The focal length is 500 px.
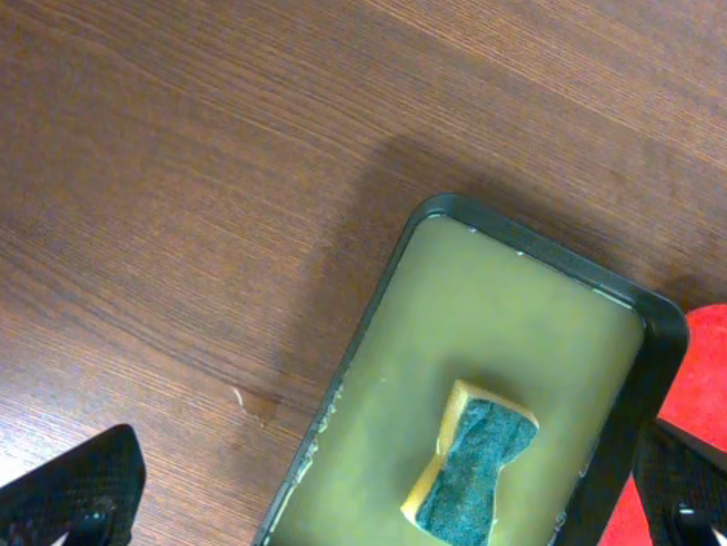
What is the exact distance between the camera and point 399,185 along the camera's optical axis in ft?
1.08

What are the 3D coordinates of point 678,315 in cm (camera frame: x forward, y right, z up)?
(28.7, 18.9, -2.5)

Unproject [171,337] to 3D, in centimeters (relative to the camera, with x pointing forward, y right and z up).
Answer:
(32.6, -12.2, -4.1)

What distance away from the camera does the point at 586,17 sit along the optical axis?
333 millimetres

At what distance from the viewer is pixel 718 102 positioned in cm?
33.3

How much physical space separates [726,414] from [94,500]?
1.272 feet

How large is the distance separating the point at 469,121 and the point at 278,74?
130mm

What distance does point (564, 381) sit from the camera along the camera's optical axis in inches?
12.76

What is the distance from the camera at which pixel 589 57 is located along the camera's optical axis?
0.33 m

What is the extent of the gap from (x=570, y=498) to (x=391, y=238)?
0.21 m

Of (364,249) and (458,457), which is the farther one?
(364,249)

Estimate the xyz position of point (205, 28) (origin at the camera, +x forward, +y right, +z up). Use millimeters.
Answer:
(331, -102, 159)

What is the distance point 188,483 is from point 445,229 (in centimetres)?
23.2

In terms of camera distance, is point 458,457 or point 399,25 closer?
point 458,457

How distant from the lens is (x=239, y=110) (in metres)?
0.33

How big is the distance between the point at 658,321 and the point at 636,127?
134 millimetres

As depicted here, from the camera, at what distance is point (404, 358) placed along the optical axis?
12.74 inches

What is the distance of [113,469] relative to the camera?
0.290 feet

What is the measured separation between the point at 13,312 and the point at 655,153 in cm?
43.5

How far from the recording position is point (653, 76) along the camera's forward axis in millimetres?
333
